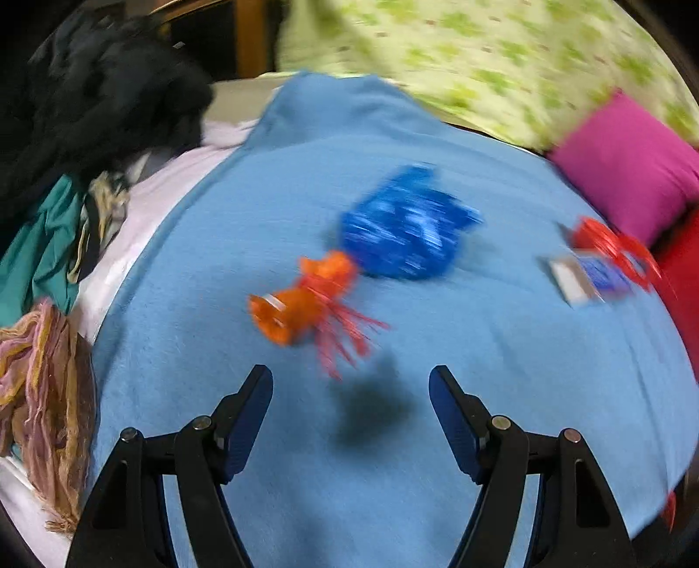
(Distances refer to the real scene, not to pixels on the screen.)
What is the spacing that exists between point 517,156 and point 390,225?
1.702 feet

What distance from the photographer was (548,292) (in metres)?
0.204

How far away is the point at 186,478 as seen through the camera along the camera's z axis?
0.156ft

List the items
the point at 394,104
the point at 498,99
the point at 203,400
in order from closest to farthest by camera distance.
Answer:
the point at 203,400 → the point at 394,104 → the point at 498,99

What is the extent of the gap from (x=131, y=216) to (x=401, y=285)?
1.114 feet

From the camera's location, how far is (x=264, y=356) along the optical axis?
0.162 m

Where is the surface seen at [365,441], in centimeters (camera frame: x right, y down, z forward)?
(0.9, 7.9, 13.6)

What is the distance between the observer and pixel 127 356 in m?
0.150

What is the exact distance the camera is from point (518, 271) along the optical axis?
8.53 inches

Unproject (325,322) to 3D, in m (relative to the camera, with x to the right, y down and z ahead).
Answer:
(-0.015, 0.015, 0.178)

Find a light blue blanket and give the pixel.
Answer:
[306, 503]

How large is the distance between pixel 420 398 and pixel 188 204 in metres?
0.294

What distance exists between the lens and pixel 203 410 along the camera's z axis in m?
0.138

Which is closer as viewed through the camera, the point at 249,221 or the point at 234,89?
the point at 249,221

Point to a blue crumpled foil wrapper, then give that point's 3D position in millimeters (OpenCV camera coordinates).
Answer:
(406, 222), at (37, -50, 164)

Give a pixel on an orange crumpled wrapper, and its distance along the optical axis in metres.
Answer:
[301,301], 0.153 metres

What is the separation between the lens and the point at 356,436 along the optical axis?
0.138 meters

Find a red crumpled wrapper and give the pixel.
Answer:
(611, 244)

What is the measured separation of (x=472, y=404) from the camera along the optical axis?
0.082m

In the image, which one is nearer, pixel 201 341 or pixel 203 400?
pixel 203 400

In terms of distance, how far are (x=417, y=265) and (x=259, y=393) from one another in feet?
0.434
